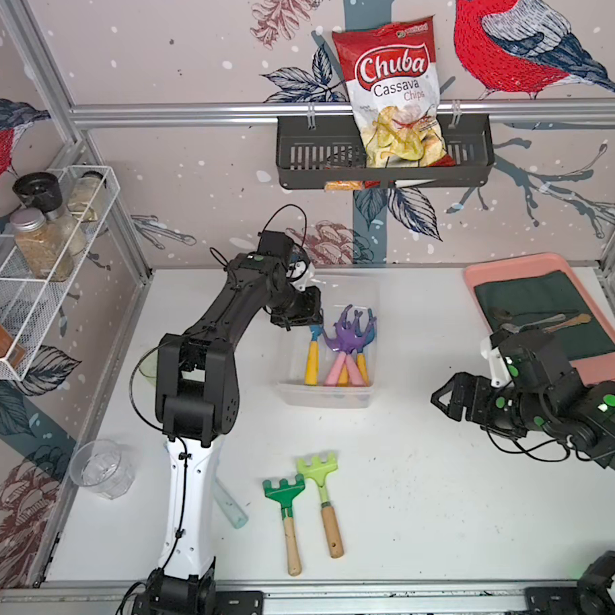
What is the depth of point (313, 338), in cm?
100.0
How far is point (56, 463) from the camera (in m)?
0.925
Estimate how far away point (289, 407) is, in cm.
99.6
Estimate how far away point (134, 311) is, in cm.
121.7
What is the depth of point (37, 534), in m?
0.868
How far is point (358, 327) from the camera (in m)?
1.090
